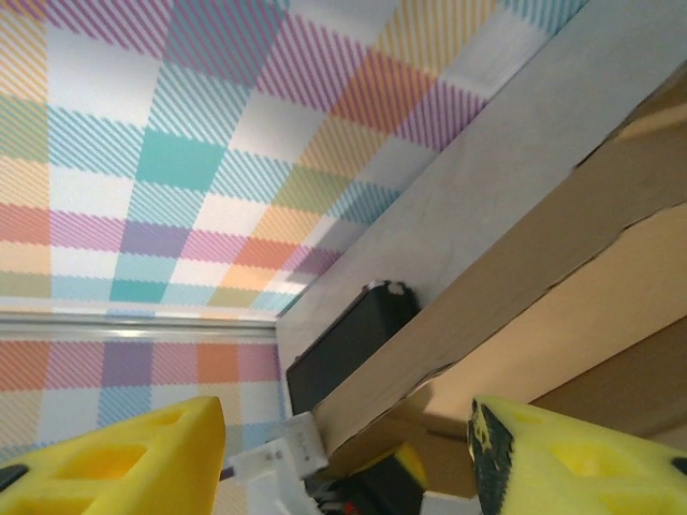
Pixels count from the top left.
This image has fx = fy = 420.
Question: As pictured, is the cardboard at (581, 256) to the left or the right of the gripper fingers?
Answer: right

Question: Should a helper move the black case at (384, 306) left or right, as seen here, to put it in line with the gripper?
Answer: left

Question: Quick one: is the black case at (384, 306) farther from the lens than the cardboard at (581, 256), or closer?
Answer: farther

